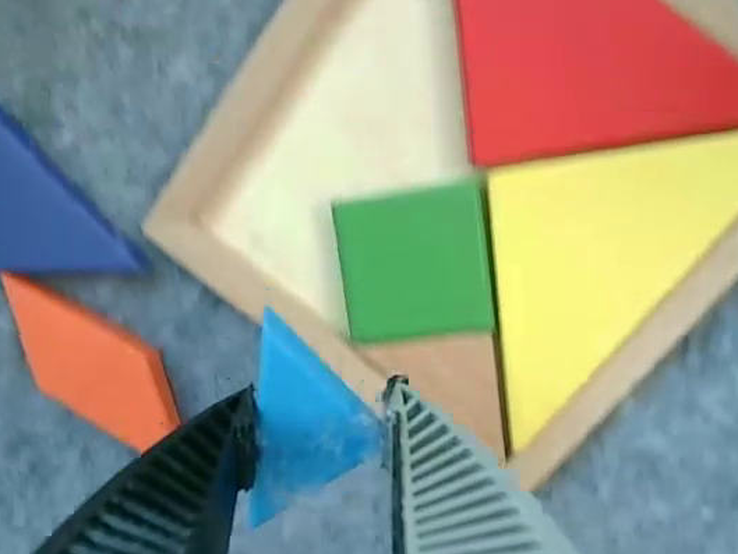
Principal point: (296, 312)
Input: Give three numbers, x, y, z, in centimetres: the position of the green square relative to the camera, with axes x right, y down, z forward.
Output: [2.9, -1.3, 15.3]
